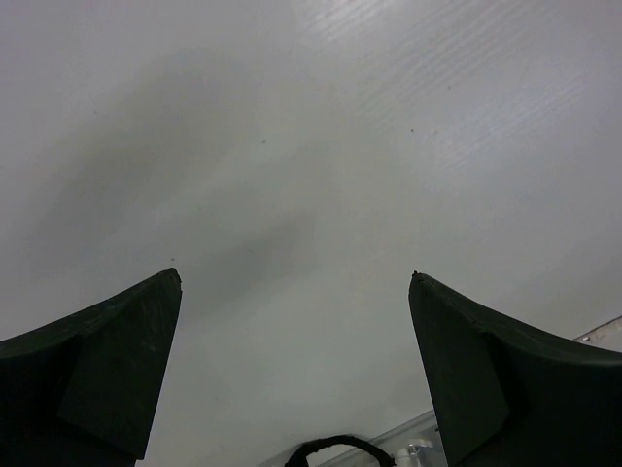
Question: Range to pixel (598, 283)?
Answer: 32.5 cm

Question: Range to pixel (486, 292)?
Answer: 31.6 cm

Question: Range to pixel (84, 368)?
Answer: 8.4 cm

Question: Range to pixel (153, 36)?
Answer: 21.3 cm

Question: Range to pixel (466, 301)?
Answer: 10.9 cm

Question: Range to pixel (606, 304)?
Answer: 33.6 cm

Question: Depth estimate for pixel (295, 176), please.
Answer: 25.5 cm

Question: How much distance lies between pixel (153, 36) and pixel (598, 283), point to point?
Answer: 38.6 cm

